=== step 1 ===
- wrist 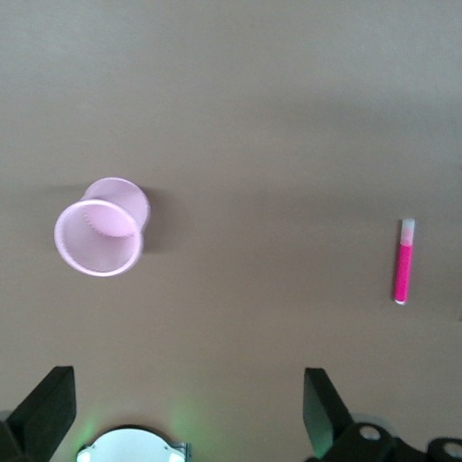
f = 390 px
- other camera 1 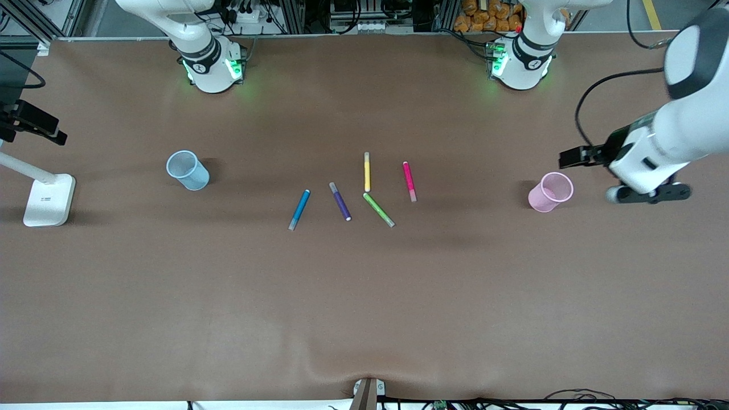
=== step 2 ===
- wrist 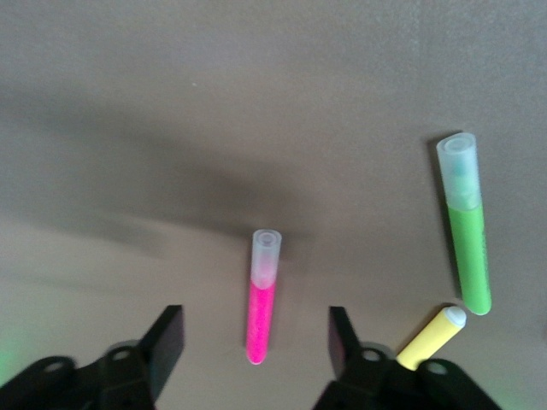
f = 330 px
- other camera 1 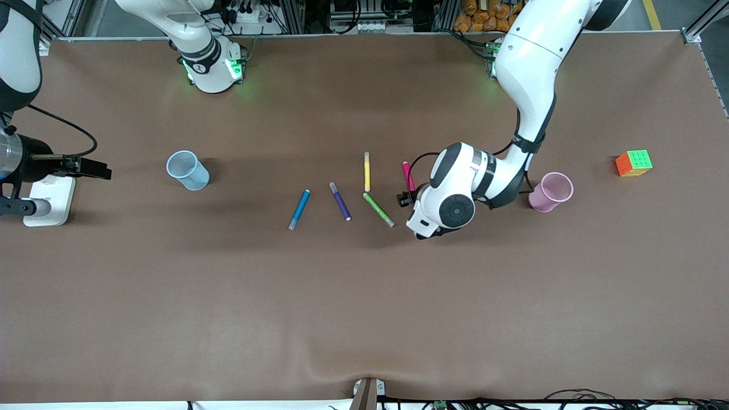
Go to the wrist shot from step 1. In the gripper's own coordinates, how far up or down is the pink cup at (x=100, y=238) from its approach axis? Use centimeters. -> 4.1 up
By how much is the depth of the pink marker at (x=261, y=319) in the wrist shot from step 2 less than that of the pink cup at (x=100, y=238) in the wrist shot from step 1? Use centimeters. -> 27.9
